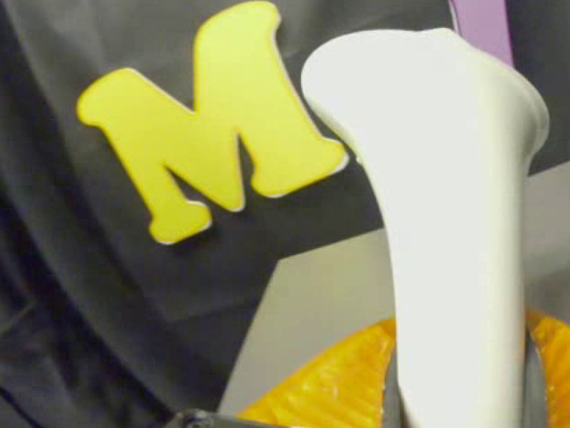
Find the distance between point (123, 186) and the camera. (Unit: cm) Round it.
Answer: About 73 cm.
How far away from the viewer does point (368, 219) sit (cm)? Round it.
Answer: About 72 cm.
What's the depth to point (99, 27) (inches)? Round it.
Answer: About 25 in.
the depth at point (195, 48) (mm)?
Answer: About 627 mm.
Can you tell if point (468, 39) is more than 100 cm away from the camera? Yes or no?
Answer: No.
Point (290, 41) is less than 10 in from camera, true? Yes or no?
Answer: No.
